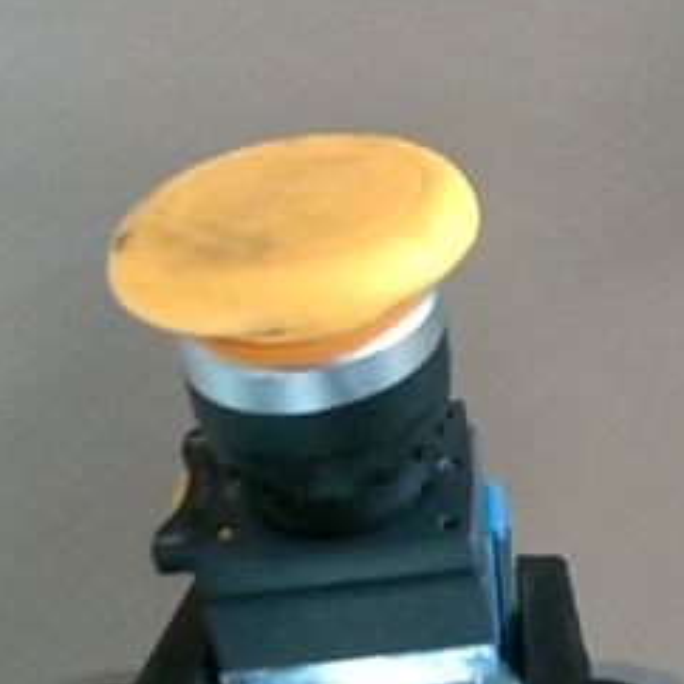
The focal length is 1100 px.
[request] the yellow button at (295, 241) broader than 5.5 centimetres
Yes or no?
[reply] no
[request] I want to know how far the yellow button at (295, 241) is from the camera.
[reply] 10.7 centimetres
